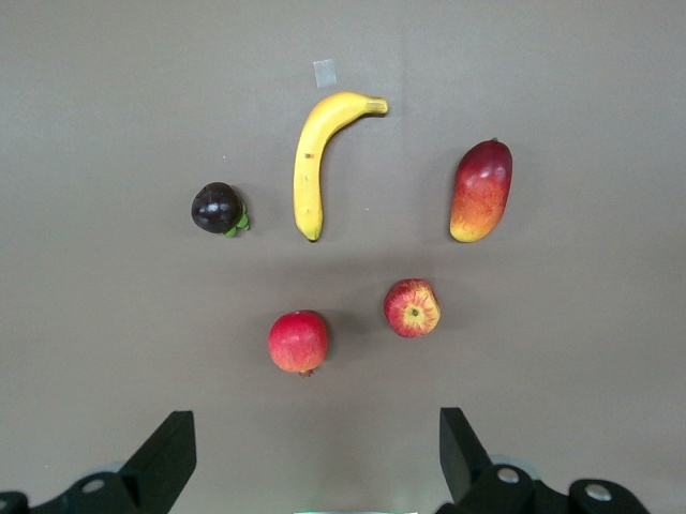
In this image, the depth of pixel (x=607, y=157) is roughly 0.504 m.
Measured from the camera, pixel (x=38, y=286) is 0.585 m away.
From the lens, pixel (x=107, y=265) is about 0.572 m away.
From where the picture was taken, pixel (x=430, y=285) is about 0.555 m away.
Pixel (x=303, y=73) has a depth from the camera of 0.501 m.
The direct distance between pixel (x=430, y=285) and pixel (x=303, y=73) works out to 0.312 m.
